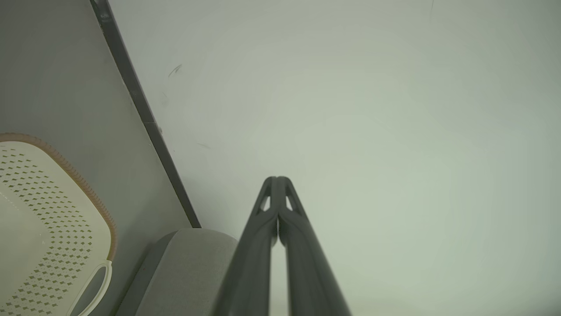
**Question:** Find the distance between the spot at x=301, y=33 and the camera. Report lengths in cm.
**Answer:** Roughly 61.7 cm

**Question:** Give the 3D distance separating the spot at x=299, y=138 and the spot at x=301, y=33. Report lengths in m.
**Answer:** Roughly 0.331 m

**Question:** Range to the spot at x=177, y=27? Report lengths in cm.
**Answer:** Roughly 60.6 cm

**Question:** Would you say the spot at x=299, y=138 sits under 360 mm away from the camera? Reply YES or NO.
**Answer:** NO

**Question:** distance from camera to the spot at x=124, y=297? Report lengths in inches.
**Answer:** Roughly 25.2 in

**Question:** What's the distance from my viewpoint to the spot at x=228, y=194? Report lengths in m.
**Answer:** Roughly 0.928 m

